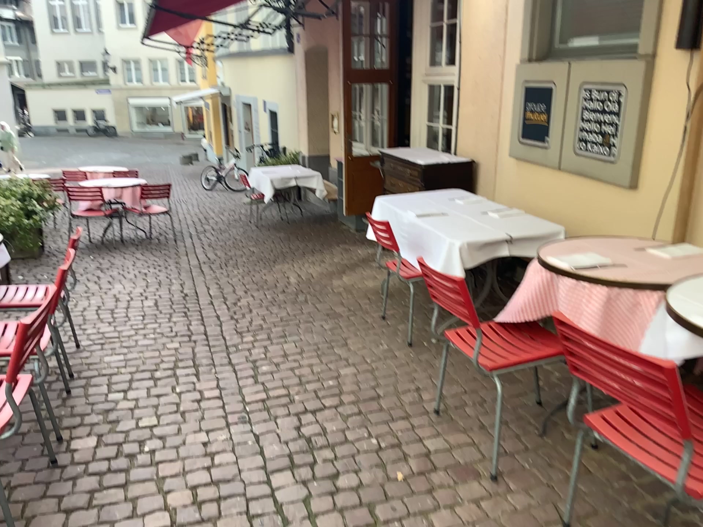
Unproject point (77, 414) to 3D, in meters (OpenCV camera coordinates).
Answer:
(-1.26, 0.71, 2.74)

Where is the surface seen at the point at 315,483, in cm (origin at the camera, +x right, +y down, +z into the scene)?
(-11, 83, 221)

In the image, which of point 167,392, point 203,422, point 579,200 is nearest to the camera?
point 203,422

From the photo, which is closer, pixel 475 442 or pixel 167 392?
pixel 475 442

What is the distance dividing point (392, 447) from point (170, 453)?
0.92 m

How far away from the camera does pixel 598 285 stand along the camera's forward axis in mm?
2096

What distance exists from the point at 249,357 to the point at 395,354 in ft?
2.83

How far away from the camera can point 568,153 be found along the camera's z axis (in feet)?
12.9

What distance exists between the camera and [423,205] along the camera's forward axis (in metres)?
4.16

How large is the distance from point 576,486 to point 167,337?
272 centimetres

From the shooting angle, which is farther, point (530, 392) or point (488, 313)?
point (488, 313)

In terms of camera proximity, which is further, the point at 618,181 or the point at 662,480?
the point at 618,181

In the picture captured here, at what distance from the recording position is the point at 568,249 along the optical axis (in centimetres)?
244

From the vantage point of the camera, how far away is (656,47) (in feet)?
10.3

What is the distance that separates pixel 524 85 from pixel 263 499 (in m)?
3.49

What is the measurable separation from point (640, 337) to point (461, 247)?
1.43 m

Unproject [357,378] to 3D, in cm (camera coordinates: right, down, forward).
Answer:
(6, 61, 311)

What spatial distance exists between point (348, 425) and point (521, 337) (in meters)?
0.85

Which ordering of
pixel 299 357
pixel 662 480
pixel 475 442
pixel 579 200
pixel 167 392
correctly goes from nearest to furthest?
pixel 662 480
pixel 475 442
pixel 167 392
pixel 299 357
pixel 579 200

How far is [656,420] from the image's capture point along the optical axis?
5.09ft

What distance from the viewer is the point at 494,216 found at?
3.83 metres

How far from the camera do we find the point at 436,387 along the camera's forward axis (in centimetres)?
292

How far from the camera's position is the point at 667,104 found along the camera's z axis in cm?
312
